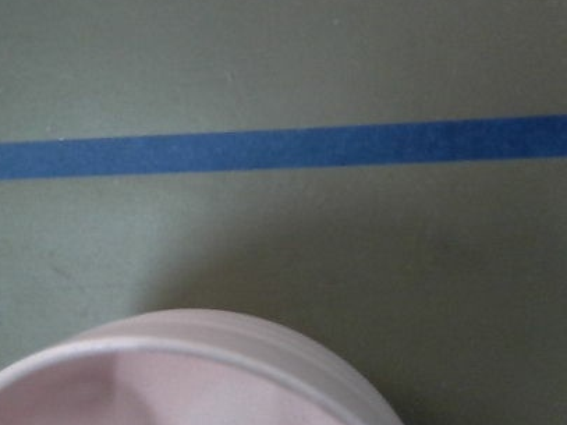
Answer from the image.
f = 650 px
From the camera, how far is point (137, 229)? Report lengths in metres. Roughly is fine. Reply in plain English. Point (137, 229) is at a depth of 0.18 metres.
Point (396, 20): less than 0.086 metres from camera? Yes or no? No.
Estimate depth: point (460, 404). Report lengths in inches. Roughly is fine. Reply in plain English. Point (460, 404) lies at roughly 7 inches from the camera.
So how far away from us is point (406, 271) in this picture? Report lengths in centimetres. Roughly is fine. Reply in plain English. Looking through the camera, point (406, 271) is about 16 centimetres away.
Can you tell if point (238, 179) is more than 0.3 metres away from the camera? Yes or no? No.
